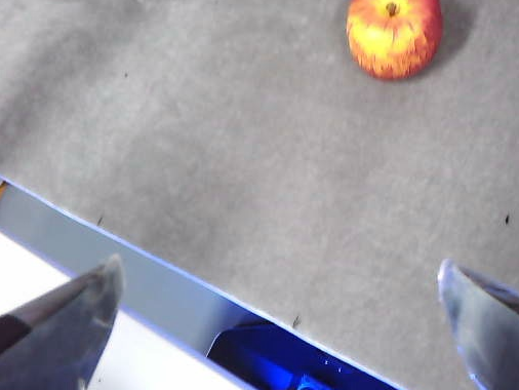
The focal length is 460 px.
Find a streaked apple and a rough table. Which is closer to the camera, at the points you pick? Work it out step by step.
Streaked apple: at (395, 23), depth ≈ 31.9 cm
Rough table: at (206, 123), depth ≈ 42.9 cm
Depths: 31.9 < 42.9
Closer to the camera: streaked apple
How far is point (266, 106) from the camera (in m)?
0.411
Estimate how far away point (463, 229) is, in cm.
31.8
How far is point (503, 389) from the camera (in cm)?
10.5
